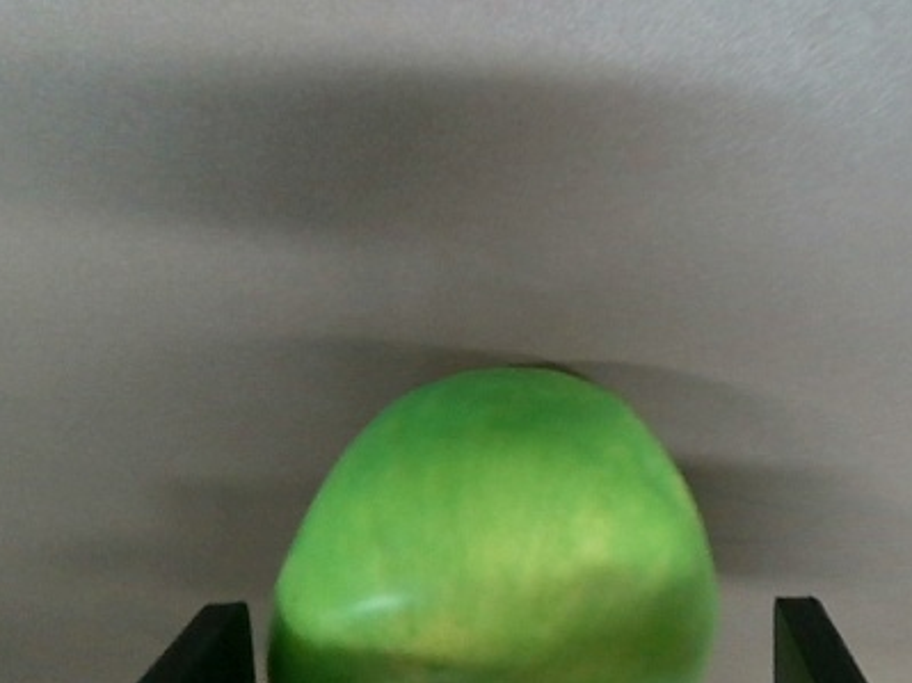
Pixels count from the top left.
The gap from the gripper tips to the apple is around 4 cm.
